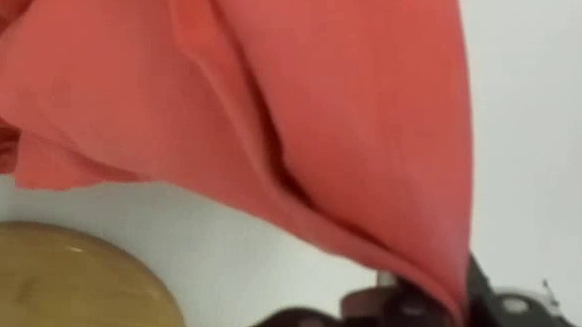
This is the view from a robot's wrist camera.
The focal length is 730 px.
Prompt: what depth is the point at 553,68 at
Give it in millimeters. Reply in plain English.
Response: I'd estimate 338 mm.

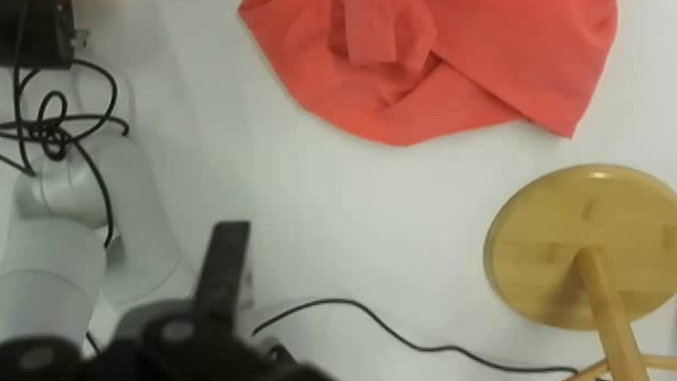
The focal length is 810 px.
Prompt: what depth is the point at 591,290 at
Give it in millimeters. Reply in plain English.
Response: I'd estimate 654 mm.

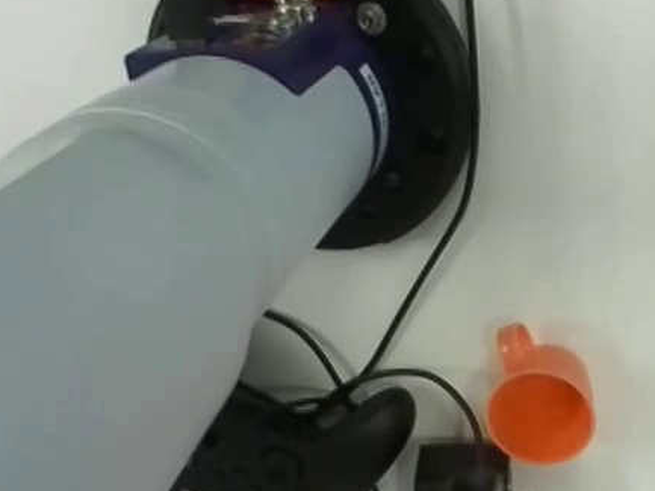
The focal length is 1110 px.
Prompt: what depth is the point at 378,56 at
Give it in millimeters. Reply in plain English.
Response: I'd estimate 538 mm.

